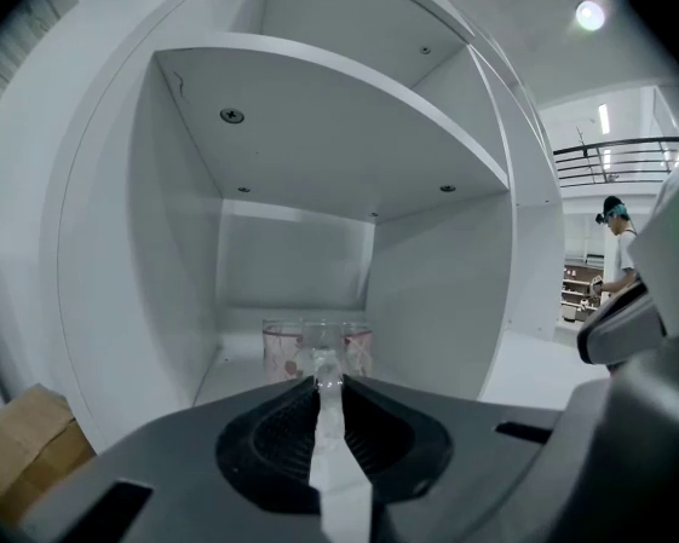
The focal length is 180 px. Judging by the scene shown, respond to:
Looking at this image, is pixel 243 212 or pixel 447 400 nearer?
pixel 447 400

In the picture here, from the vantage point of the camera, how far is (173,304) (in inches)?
3.77

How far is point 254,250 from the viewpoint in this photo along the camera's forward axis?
0.27 m

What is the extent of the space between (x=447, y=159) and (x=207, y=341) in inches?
11.61

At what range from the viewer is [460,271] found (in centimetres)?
17.7

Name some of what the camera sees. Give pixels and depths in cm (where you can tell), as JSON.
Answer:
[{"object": "shelf", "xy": [448, 287], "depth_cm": 18.9}, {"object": "cup", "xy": [317, 350]}]

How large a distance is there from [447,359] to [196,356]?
0.26 meters

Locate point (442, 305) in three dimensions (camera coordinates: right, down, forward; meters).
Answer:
(0.118, 0.037, 0.194)

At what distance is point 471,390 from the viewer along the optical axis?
142 mm

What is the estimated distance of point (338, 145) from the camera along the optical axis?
119mm

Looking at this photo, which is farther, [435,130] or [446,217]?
[446,217]

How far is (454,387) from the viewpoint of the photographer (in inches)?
6.26

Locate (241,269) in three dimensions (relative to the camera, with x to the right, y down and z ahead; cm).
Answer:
(-15.3, -0.5, 26.1)

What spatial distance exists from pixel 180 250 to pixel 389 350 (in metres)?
0.28

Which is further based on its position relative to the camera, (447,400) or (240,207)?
(240,207)

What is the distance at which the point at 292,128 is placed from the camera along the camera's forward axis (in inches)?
3.94

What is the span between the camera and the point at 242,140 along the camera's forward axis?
0.11 metres

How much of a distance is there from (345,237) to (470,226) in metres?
0.21
